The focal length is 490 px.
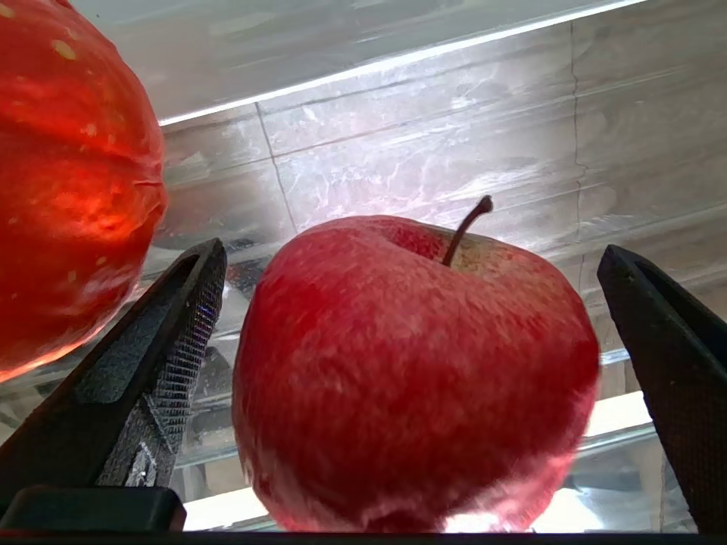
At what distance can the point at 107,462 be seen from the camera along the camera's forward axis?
0.215 feet

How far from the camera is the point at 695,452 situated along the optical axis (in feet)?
0.27

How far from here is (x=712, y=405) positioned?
3.11 inches

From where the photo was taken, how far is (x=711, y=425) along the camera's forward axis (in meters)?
0.08

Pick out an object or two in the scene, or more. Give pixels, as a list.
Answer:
- apple (418, 372)
- ribbed orange-red pumpkin (18, 196)

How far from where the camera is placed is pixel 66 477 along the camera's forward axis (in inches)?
2.47
